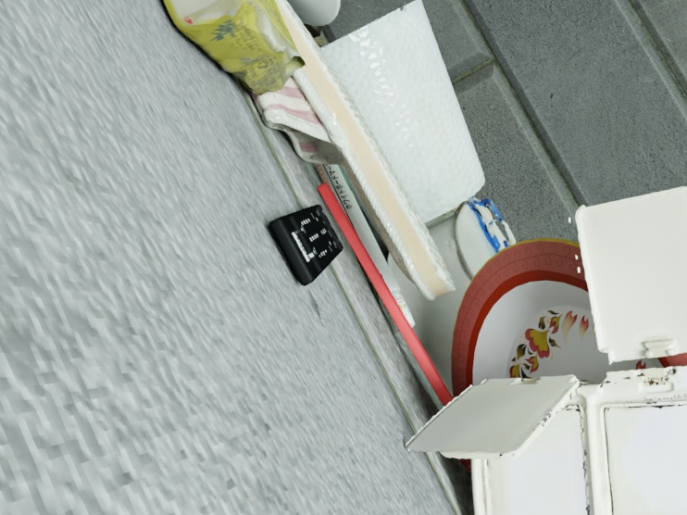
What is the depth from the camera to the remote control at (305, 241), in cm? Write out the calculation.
Opposite edges: (280, 216), (315, 279)
True span across the line of sight ~ 3.5 cm
Span in the image = sqrt((315 - 280)**2 + (279 - 216)**2) = 72 px
Focal length ~ 850 px
Distance = focal length * true span / span in the image = 850 * 3.5 / 72 = 41.3 cm
